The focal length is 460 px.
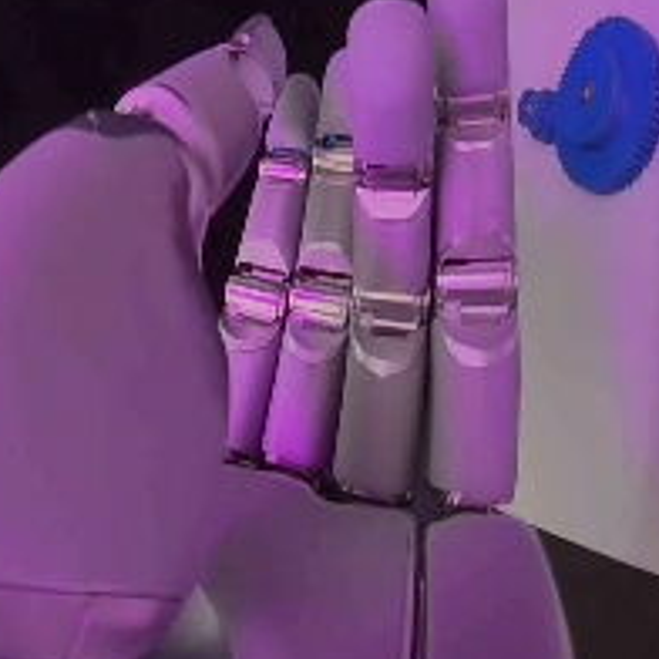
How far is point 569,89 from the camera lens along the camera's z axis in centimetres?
18.8

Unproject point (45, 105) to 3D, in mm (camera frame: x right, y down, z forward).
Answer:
(-381, -239, 510)

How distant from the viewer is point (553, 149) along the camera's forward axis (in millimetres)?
224

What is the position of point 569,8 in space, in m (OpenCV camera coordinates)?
(0.134, -0.120, 0.207)

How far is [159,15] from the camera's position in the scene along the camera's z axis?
561mm

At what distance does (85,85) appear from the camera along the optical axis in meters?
0.528

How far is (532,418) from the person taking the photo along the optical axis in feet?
0.759

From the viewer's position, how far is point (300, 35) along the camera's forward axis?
0.624m

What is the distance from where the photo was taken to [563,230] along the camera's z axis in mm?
218

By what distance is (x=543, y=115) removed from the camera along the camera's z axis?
0.698 feet

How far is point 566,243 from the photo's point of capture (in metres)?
0.216
